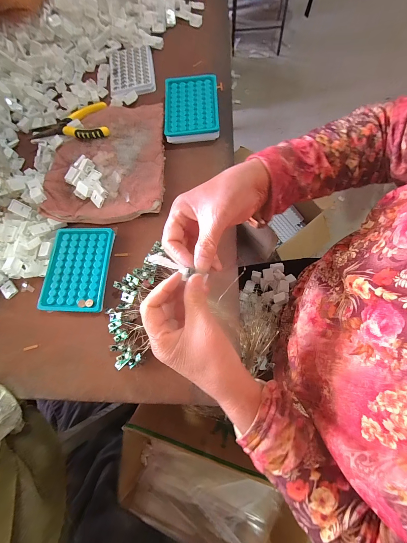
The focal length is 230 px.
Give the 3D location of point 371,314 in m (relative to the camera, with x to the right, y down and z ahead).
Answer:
(0.145, 0.037, 0.201)

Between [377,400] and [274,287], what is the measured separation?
29.1 centimetres

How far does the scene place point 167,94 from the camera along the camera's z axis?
1.438 feet

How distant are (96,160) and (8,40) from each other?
0.334 metres

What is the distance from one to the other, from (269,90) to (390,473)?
1.800m

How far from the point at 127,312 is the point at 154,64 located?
0.552m

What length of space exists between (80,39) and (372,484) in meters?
0.836

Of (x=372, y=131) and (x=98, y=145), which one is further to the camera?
(x=98, y=145)

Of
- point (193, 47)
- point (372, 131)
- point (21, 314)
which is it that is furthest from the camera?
point (193, 47)

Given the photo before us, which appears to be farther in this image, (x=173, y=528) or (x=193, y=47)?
(x=173, y=528)

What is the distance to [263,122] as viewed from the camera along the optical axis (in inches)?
51.53

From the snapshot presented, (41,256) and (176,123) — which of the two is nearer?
(41,256)

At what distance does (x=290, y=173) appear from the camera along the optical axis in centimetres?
24.2

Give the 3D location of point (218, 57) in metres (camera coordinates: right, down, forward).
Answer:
(0.032, -0.461, 0.500)

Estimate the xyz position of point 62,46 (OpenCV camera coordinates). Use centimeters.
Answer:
(-31.6, -50.4, 52.1)

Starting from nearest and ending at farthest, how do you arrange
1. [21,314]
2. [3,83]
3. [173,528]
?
[21,314]
[3,83]
[173,528]

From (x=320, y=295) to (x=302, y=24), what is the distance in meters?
1.931

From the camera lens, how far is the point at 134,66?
49.1 cm

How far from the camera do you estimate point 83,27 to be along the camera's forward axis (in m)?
0.505

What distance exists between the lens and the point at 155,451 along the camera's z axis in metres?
0.700

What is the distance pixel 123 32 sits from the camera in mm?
507

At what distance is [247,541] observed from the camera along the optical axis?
57.9 cm

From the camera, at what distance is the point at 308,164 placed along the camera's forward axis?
0.246 metres
